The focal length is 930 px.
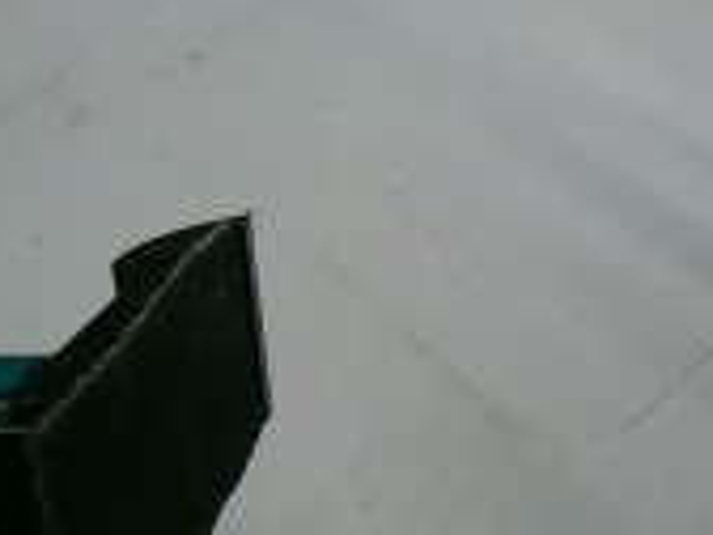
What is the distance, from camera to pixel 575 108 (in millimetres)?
315

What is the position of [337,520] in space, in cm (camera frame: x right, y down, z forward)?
(-0.4, 6.6, 25.1)

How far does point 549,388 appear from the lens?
250mm

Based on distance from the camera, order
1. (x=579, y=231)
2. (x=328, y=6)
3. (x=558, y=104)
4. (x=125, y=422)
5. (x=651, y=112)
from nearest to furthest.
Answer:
(x=125, y=422) → (x=579, y=231) → (x=651, y=112) → (x=558, y=104) → (x=328, y=6)

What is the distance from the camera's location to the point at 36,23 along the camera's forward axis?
50.4 cm

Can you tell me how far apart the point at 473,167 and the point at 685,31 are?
3.72 inches

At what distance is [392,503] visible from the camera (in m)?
0.247

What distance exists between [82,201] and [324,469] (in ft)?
0.584

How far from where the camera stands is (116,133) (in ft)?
1.346

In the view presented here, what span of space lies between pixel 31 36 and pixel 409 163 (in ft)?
0.843

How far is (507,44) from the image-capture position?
1.155 ft

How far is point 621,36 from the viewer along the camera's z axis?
0.331 m

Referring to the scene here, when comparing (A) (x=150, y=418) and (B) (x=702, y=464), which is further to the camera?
(B) (x=702, y=464)

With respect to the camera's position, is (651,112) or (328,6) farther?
(328,6)

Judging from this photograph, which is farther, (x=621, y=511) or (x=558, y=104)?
(x=558, y=104)

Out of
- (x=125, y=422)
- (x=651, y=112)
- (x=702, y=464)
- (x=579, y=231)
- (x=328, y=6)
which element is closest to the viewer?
(x=125, y=422)

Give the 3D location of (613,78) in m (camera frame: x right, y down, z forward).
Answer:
(0.092, -0.068, 0.318)

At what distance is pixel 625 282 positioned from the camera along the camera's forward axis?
0.261m

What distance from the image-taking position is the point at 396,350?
27.9cm

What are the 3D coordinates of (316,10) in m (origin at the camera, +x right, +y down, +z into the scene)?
(-0.017, -0.115, 0.418)

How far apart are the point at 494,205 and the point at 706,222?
0.070 meters

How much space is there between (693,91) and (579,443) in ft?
0.446
